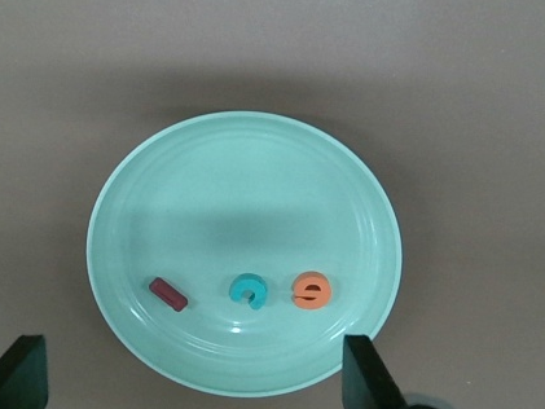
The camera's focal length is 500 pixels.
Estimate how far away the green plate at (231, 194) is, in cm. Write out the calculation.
Actual span ~ 19.5 cm
Edge pixels: (139, 357), (348, 148)
Apparent span = sqrt((348 - 139)**2 + (357 - 148)**2) = 296 px
Depth = focal length * actual span / apparent span = 500 * 19.5 / 296 = 32.9 cm
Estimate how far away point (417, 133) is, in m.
0.313
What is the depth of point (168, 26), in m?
0.304
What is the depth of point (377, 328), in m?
0.317
